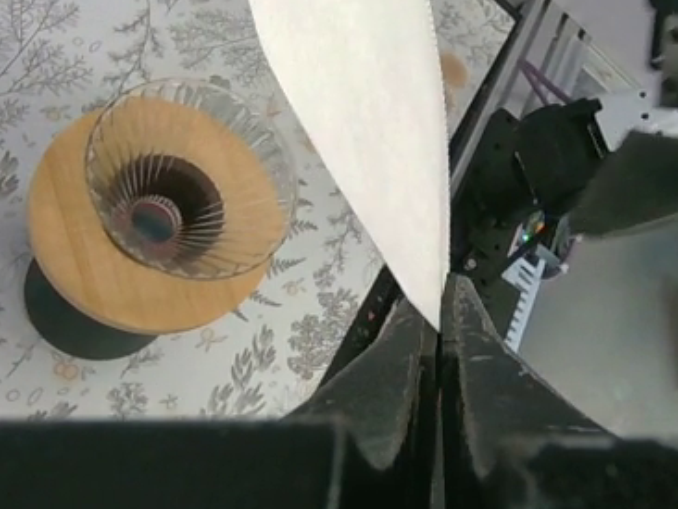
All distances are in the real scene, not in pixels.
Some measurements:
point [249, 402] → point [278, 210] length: 7.0 in.
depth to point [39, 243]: 13.7 in.
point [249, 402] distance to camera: 20.6 in.
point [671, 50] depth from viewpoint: 9.8 in.
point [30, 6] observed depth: 20.7 in.
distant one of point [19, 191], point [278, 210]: Point [19, 191].
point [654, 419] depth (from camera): 27.9 in.
